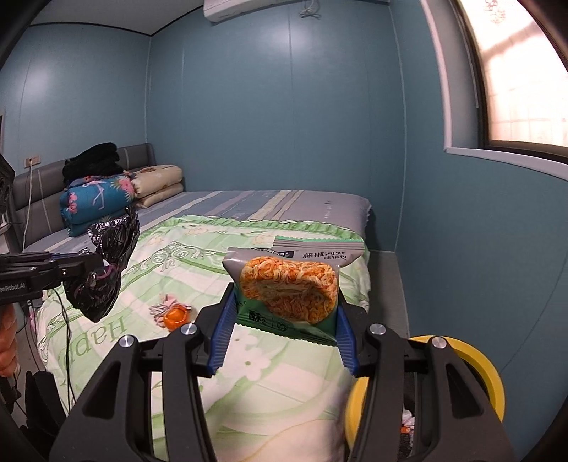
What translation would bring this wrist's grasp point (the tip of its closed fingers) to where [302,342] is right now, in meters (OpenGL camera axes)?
(0.031, -0.158, -0.216)

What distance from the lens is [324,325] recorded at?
0.315 feet

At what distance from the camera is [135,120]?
1896 millimetres

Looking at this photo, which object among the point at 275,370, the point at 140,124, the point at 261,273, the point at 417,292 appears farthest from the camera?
the point at 140,124

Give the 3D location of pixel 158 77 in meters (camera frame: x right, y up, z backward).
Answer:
(-1.467, 1.794, -1.758)

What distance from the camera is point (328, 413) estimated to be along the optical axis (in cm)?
23.0

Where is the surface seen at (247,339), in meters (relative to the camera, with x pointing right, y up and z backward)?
(-0.068, -0.200, -0.366)

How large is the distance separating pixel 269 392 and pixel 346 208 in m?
1.119

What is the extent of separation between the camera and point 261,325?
0.106 metres

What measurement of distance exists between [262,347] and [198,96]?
2194mm

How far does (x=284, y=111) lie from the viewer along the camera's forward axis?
1548 mm

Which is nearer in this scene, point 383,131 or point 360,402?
point 360,402

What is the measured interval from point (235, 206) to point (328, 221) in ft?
2.190

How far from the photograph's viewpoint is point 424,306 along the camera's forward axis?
0.776 meters

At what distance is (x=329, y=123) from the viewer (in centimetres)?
147.4

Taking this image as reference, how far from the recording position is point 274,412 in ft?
0.733

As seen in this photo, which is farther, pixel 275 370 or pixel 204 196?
pixel 204 196

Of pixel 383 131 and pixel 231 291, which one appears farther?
pixel 383 131

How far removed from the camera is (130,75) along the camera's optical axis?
1.590m

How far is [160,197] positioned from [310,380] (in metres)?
1.963

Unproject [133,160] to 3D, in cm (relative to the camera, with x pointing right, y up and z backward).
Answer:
(-167.5, 78.1, -191.1)

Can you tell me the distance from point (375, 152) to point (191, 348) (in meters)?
1.661

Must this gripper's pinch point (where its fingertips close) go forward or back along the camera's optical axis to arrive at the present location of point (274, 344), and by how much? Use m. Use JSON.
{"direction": "forward", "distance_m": 0.216}

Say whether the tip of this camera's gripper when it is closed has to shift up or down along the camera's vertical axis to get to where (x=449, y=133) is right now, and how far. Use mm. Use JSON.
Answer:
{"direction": "up", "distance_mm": 412}

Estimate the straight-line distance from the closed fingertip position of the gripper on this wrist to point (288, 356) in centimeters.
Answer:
25.4

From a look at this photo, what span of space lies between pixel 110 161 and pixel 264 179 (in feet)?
4.420

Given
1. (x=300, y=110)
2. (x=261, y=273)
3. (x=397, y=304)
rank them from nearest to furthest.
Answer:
(x=261, y=273), (x=397, y=304), (x=300, y=110)
